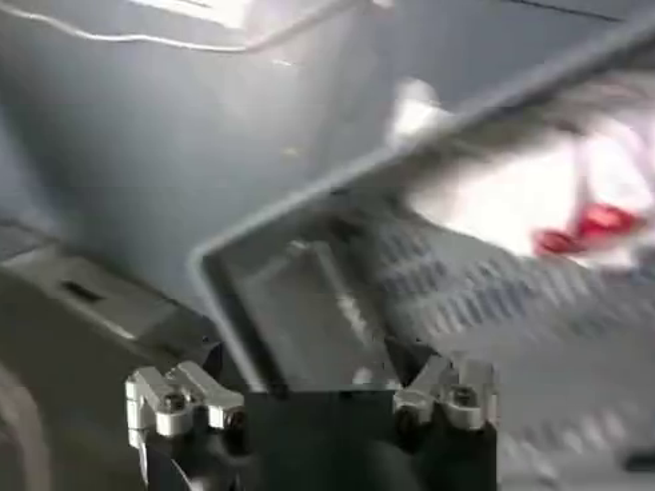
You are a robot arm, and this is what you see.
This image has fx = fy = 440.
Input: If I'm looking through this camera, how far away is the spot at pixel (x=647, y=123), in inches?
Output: approximately 12.3 inches
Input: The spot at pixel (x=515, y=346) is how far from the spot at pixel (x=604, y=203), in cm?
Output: approximately 13.4 centimetres
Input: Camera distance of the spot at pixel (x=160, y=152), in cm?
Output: approximately 46.7 centimetres
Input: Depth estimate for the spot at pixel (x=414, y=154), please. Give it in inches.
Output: approximately 14.3 inches
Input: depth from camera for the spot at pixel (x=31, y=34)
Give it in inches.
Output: approximately 18.8 inches
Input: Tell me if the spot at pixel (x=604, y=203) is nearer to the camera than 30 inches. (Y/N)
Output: Y
